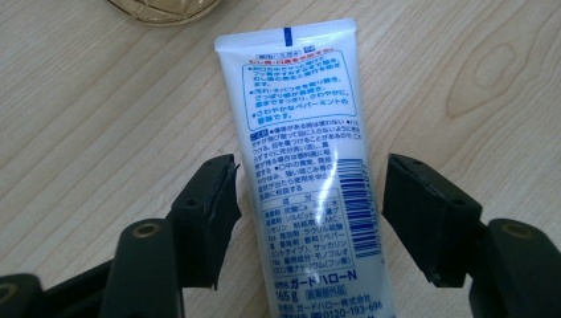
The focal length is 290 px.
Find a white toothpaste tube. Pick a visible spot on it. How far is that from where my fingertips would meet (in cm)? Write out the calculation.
Where the fingertips would meet: at (305, 178), depth ≈ 11.4 cm
White toothpaste tube: at (291, 65), depth ≈ 11.7 cm
Ahead = object depth − fingertip depth = 11.7 − 11.4 = 0.3 cm
Right of the fingertips ≈ -0.5 cm
Down from the fingertips ≈ -4.5 cm
Straight-line distance = √(ahead² + right² + down²) = √(0.3² + (-0.5)² + (-4.5)²) = 4.5 cm
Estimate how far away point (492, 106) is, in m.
0.13
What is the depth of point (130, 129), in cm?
13.0
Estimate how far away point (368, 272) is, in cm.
8.8
